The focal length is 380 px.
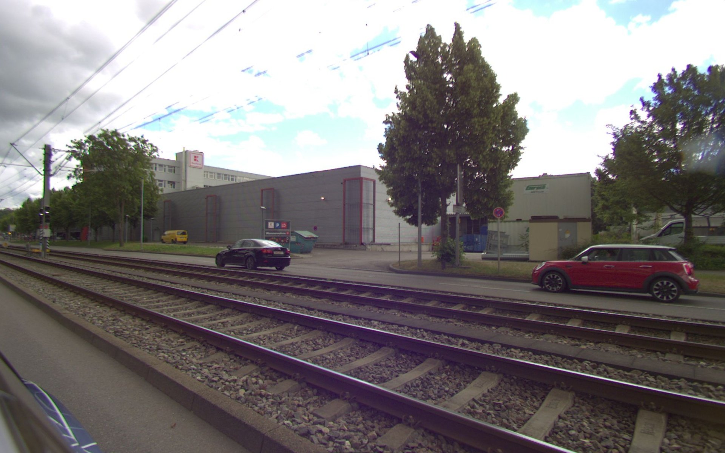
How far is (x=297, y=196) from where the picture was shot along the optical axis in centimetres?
4954

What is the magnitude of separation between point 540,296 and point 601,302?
1.30 m

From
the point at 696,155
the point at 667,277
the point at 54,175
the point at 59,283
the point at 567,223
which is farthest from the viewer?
the point at 54,175

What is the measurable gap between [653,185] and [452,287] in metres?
11.1

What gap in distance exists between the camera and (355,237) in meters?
42.8

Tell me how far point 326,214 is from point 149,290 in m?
36.5

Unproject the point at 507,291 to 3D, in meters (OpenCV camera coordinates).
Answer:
(4.18, 1.78, 10.44)

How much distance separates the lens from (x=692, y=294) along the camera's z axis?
9019 millimetres

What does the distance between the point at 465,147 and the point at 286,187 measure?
3702 centimetres

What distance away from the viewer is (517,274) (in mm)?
14894

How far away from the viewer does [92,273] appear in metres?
13.7

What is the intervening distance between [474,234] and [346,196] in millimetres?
18820

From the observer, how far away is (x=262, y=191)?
53307mm

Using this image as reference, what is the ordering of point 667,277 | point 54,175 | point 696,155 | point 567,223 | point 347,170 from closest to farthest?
point 667,277 < point 696,155 < point 567,223 < point 54,175 < point 347,170

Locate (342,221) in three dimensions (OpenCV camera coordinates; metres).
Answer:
(-1.64, -0.40, 43.80)

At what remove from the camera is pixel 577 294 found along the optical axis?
10.2 m

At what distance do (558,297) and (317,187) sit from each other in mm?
39830

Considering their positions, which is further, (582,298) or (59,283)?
(59,283)

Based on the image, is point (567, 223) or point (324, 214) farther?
point (324, 214)

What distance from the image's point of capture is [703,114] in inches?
612

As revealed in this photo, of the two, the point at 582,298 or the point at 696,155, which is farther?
the point at 696,155

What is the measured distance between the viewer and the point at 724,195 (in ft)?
52.1

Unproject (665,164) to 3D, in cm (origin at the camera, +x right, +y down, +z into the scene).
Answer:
(1292, -245, 1576)
